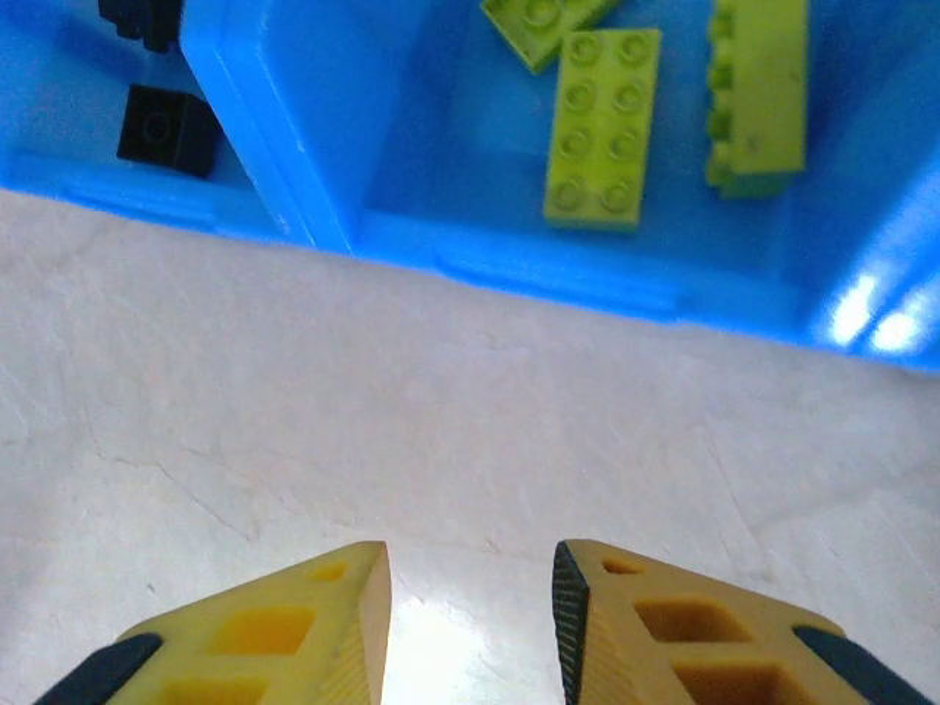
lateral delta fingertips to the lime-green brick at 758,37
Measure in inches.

3.3 to the right

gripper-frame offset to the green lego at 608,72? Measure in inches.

1.8 to the right; 2.8 up; 5.7 forward

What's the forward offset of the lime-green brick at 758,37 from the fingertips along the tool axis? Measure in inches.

4.9

